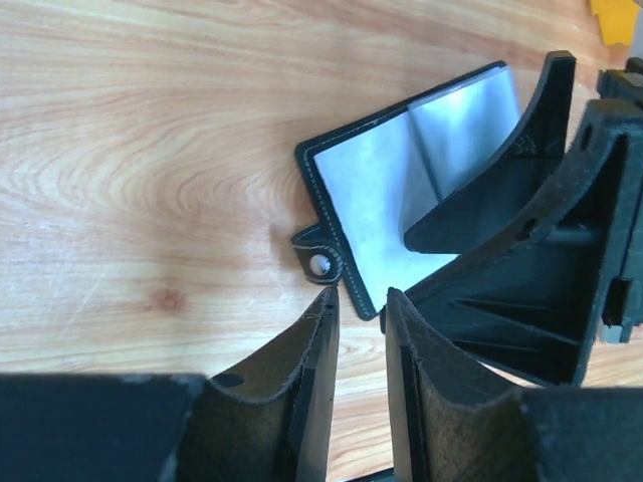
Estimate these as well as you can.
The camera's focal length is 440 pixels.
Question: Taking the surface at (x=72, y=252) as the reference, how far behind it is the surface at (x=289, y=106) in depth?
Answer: Close to 3.0 cm.

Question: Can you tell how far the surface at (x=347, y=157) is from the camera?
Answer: 22.5 cm or so.

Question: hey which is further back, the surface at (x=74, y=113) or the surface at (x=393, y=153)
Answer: The surface at (x=393, y=153), I'd say.

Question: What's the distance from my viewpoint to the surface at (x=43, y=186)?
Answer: The camera is 18.4 cm from the surface at (x=43, y=186).

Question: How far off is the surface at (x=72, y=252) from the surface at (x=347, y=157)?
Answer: Somewhere around 13.1 cm.

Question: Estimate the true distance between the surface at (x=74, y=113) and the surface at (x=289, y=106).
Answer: Estimated: 9.2 cm.

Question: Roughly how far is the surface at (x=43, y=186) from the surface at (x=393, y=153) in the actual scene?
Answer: Best guess: 16.0 cm.

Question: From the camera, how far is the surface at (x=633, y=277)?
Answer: Estimated at 13.5 cm.

